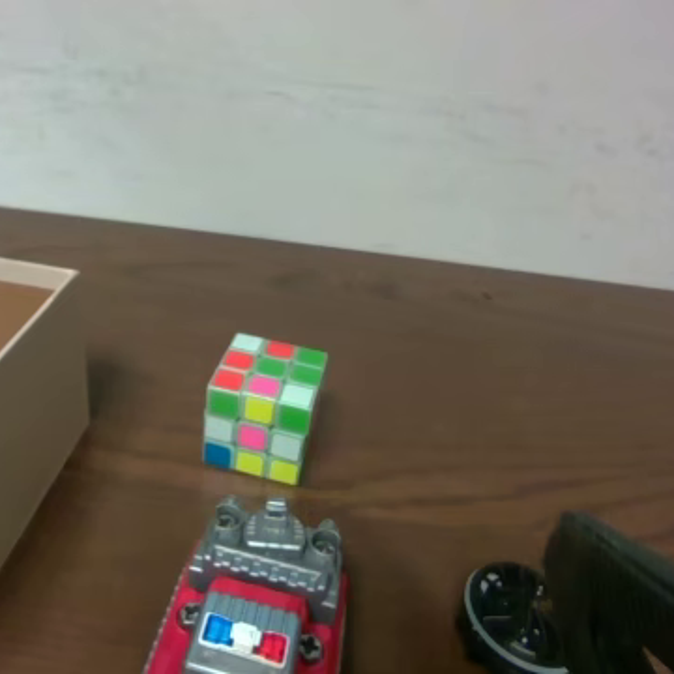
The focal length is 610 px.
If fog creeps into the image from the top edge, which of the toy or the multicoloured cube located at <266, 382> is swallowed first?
The multicoloured cube
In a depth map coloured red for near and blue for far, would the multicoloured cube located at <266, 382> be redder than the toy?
No
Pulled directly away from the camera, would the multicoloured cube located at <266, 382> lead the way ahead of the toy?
Yes
